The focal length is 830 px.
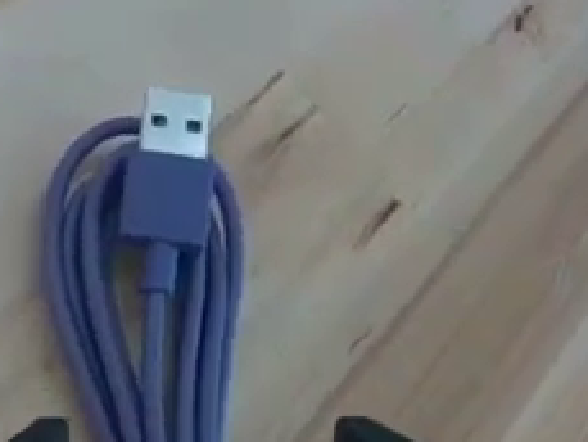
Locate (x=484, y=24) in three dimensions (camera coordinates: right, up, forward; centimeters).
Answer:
(4.5, 4.8, 22.5)

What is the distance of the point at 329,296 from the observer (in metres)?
0.174

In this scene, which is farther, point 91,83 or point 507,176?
point 507,176

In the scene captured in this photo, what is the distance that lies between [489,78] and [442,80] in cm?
1.4

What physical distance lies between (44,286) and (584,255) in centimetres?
13.2

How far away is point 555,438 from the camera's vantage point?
0.624ft

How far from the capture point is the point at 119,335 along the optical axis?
0.141m

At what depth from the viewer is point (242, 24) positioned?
188 mm

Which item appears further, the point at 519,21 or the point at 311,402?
the point at 519,21

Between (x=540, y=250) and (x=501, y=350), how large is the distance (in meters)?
0.029

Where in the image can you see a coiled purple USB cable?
(165,361)

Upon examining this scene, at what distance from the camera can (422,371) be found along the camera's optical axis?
179mm

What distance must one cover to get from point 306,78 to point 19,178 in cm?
7.1

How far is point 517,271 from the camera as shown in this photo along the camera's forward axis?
0.661 ft

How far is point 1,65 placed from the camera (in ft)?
0.511

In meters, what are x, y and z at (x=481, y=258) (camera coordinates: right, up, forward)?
(0.041, -0.009, 0.198)

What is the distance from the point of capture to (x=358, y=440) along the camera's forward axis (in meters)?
0.100

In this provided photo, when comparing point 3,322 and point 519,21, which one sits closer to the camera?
point 3,322
